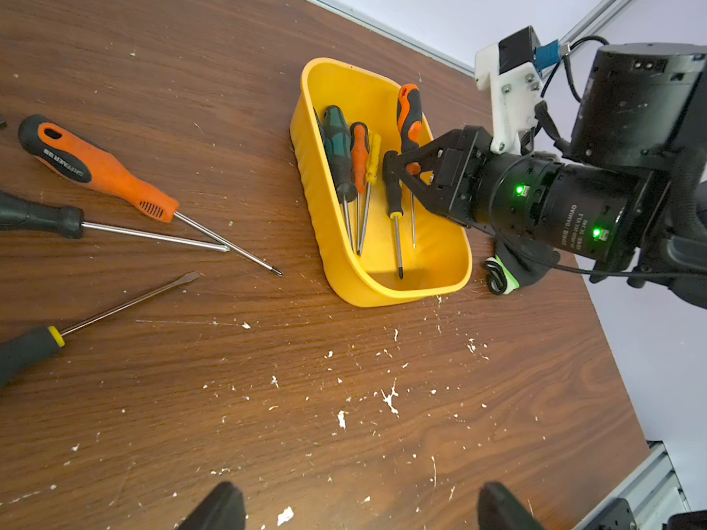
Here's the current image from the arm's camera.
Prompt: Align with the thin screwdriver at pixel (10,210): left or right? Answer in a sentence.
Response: The lateral correction needed for the thin screwdriver at pixel (10,210) is to the left.

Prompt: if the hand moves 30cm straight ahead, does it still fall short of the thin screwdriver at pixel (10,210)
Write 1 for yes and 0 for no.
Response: 0

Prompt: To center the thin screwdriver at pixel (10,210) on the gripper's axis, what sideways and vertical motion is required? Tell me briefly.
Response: The gripper should go 21.7cm left and 3.2cm up.

